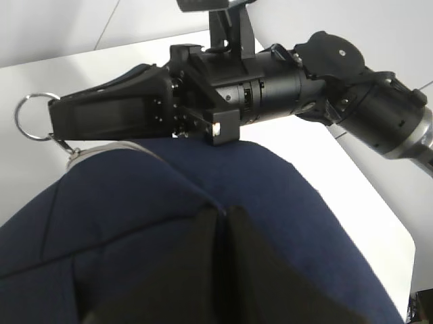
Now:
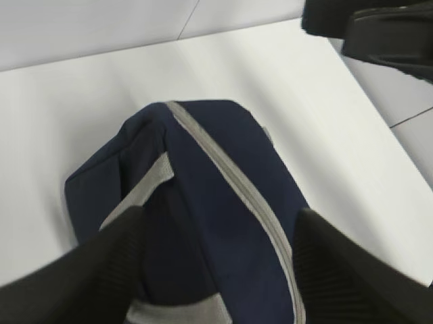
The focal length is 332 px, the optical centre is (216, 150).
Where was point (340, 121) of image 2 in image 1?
[290, 139]
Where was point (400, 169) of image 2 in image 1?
[353, 183]
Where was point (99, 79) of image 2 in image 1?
out of view
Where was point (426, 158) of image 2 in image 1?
[374, 167]
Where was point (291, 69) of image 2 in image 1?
hidden
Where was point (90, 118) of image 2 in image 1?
out of view
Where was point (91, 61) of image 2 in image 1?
out of view
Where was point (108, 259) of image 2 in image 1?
on the gripper
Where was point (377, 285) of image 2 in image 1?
on the gripper
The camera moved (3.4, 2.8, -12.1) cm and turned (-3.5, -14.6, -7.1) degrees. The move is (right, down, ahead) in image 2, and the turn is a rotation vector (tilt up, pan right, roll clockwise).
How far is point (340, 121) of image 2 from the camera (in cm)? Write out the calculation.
Match in image 1: (290, 139)
Lens distortion: small
Without the rotation = (290, 139) rotated by (3.5, 14.6, 7.1) degrees = (389, 132)
Shift in x = 389 − 340 = 49 px
Pixels from centre = 389 − 216 = 173 px
Depth = (focal length × move right − pixels from centre × move ahead) / shift = (332 × 3.4 − 173 × (-12.1)) / 49 = (1128.8 − (-2093.3)) / 49 = 3222.1 / 49 = 65.8 cm
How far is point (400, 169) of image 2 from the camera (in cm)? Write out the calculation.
Match in image 1: (353, 183)
Lens distortion: small
Without the rotation = (353, 183) rotated by (3.5, 14.6, 7.1) degrees = (460, 191)
Shift in x = 460 − 400 = 60 px
Pixels from centre = 460 − 216 = 244 px
Depth = (focal length × move right − pixels from centre × move ahead) / shift = (332 × 3.4 − 244 × (-12.1)) / 60 = (1128.8 − (-2952.4)) / 60 = 4081.2 / 60 = 68.0 cm
